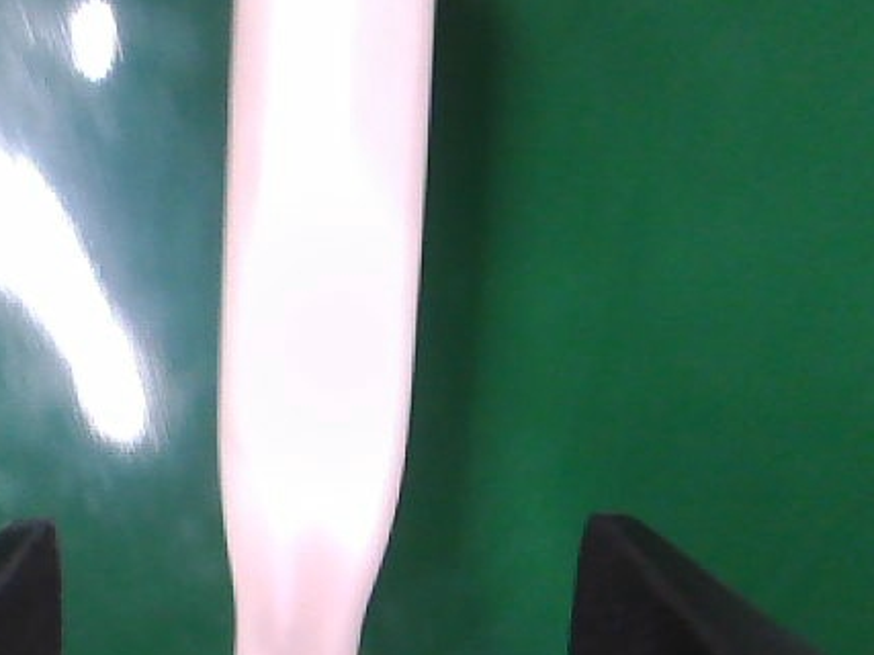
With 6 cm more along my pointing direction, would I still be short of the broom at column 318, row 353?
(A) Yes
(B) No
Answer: (A)
